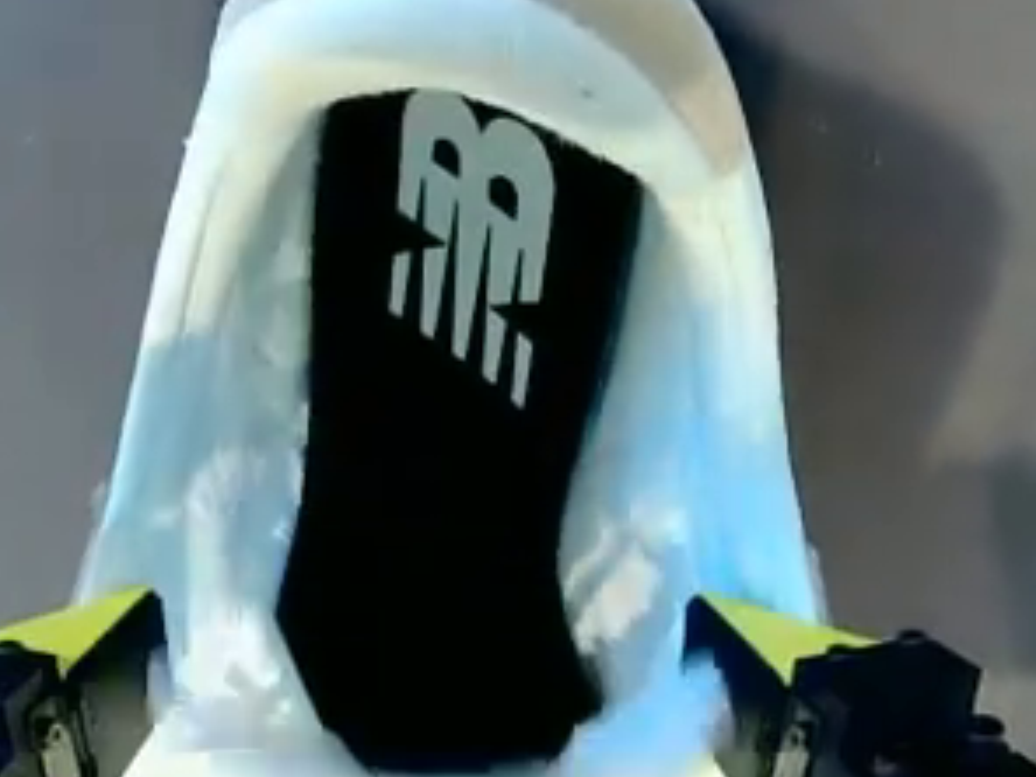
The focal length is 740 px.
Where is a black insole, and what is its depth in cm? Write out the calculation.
Location: (439, 516)
Opposite edges: (309, 425), (578, 448)
Apparent size = √((578 - 309)² + (448 - 425)²) = 270 px
True size ≈ 5.3 cm
Distance from the camera = focal length · true size / apparent size = 740 · 5.3 / 270 = 14.5 cm
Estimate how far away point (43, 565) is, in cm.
22.2
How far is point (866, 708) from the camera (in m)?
0.061
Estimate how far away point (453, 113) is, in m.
0.128
